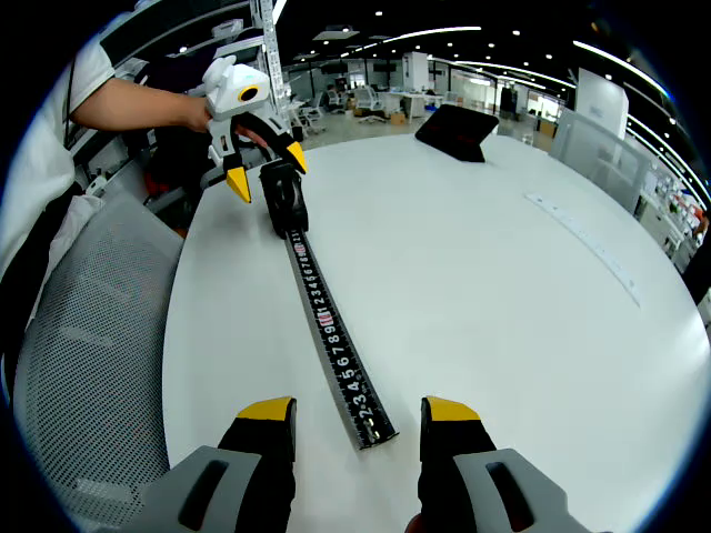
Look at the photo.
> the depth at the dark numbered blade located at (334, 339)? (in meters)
0.174 meters.
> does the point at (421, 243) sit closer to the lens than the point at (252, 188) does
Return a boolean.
true
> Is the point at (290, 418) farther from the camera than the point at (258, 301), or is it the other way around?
The point at (258, 301) sits farther back.
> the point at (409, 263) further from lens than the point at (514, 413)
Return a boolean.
true
